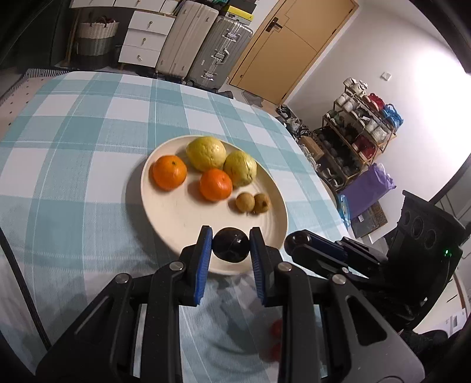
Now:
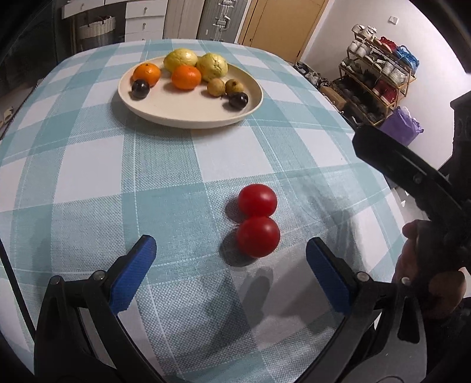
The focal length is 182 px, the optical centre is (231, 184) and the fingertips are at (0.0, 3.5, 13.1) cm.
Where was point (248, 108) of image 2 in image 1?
[274, 233]
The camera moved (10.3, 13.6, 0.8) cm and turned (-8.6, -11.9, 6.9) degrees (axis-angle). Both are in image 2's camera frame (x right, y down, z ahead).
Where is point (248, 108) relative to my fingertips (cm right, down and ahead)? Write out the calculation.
Match in image 1: (274, 233)
Lens distortion: too large to triangulate
Depth ≈ 26.3 cm
Right of the camera ≈ 2.7 cm
Down from the camera ≈ -11.9 cm
Offset = (right, down, depth) - fingertips = (2.7, -11.9, 26.3) - (0.0, 3.5, 13.1) = (2.7, -15.4, 13.2) cm
Between the fingers? no
